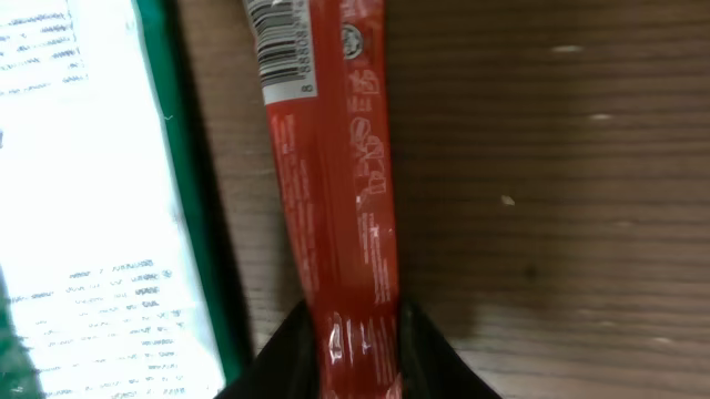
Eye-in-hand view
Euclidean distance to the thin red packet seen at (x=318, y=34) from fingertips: 7.2 centimeters
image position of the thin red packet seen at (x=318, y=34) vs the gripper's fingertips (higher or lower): higher
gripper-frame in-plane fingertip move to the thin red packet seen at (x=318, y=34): left 0.7 centimeters, up 7.1 centimeters
